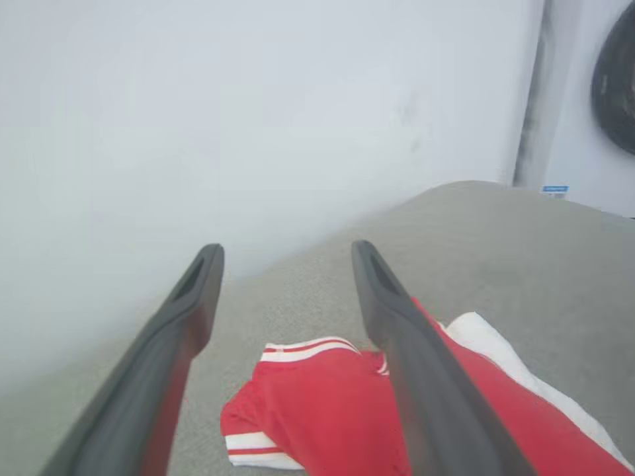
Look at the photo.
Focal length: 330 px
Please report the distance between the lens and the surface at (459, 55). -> 75.4cm
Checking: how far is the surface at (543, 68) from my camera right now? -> 96.1cm
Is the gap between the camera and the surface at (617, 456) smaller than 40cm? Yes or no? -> yes
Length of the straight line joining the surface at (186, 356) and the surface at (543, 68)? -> 126.0cm
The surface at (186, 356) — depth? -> 7.5cm
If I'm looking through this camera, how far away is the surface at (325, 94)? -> 58.8cm
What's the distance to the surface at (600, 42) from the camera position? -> 88.7cm
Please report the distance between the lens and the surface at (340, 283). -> 41.1cm
